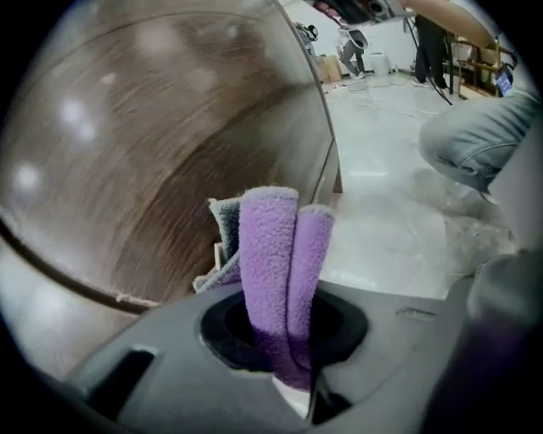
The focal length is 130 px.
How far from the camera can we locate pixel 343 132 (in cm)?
72.9

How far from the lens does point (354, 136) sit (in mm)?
695

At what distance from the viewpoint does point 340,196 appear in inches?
16.87
